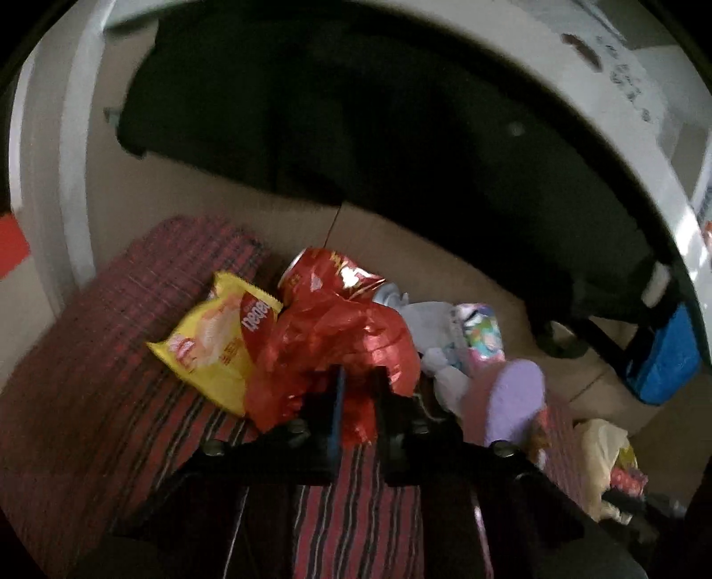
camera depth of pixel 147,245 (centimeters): 20
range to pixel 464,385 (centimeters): 21
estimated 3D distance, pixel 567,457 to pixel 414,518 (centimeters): 25
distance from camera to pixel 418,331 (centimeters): 25
